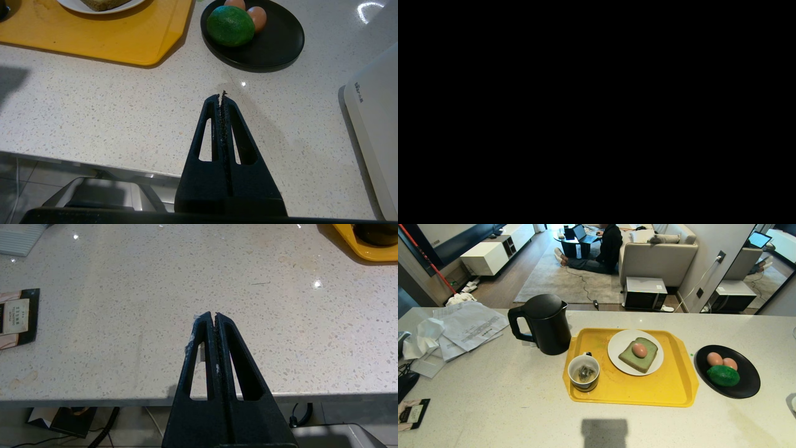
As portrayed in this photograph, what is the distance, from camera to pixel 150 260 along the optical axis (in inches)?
14.65

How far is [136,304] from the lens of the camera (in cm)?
33.6

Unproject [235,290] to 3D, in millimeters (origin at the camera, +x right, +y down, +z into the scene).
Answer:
(47, -61, 339)

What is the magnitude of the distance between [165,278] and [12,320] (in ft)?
0.723

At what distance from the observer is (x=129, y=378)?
0.950ft

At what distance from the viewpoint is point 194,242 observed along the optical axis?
384 mm

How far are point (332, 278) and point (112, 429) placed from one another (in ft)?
3.603

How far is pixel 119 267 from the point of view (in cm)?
36.8

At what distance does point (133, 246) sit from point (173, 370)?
218mm

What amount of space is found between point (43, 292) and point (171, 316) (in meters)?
0.197

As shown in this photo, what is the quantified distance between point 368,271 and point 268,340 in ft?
0.571

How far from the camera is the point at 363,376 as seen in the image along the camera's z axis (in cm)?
27.8

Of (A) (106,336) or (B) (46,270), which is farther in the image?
(B) (46,270)

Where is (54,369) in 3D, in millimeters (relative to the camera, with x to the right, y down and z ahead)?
(-178, 41, 302)

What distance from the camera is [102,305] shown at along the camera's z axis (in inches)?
13.33

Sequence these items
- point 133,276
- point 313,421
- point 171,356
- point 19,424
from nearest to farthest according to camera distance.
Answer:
point 171,356 → point 133,276 → point 19,424 → point 313,421

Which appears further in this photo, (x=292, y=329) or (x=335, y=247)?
(x=335, y=247)

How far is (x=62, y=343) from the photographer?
1.039 feet

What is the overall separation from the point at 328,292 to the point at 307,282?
29 mm

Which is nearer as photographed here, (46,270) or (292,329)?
(292,329)

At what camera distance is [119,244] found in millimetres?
391

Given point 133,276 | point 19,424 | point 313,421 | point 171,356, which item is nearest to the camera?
point 171,356

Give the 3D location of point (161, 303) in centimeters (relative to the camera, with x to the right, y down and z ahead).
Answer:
(-5.1, -4.4, 33.4)
